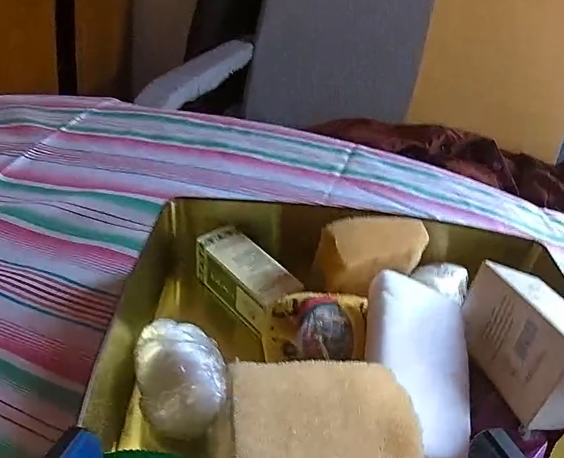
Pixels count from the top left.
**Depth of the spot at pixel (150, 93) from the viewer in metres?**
0.652 metres.

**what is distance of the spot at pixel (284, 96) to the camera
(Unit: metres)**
1.002 metres.

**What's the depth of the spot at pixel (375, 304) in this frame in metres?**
0.210 metres.

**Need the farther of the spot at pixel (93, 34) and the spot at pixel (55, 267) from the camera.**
The spot at pixel (93, 34).

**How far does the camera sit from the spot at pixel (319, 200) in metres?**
0.392 metres.

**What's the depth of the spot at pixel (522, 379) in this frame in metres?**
0.178 metres.

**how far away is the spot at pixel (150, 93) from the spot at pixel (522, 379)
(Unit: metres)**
0.638 metres.

